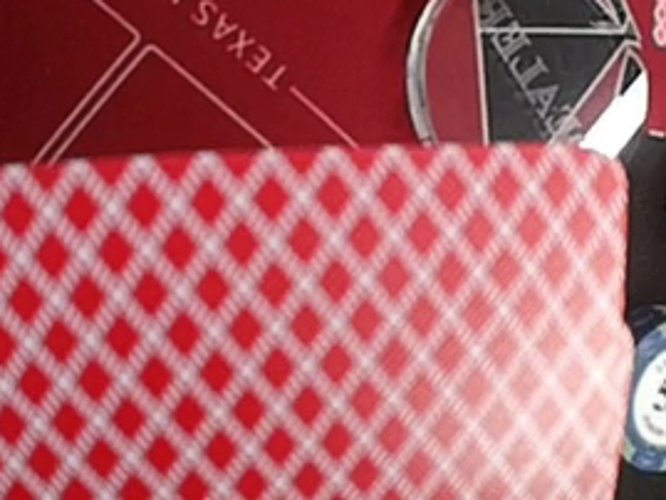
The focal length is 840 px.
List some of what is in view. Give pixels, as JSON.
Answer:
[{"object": "clear dealer disc", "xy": [528, 55]}]

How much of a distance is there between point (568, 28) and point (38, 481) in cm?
16.9

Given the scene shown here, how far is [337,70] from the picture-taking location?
18.0 cm

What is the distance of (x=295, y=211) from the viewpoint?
51 millimetres

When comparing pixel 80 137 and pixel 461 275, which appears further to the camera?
pixel 80 137

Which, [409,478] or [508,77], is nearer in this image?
[409,478]

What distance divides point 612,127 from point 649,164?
20 mm

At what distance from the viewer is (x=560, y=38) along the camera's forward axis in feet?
0.61

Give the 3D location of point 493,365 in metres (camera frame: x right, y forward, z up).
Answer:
(0.011, 0.056, -0.008)

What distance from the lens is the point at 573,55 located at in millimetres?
189

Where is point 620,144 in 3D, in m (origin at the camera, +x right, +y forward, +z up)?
(0.070, 0.195, 0.025)

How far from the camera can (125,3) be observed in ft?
0.54

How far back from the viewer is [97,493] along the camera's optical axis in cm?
5.2

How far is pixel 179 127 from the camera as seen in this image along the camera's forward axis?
0.17 meters

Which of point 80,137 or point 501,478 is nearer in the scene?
point 501,478

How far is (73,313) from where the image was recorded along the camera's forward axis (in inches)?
1.96

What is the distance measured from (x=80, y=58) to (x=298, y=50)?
1.83 inches

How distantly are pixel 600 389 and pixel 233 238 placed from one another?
1.14 inches
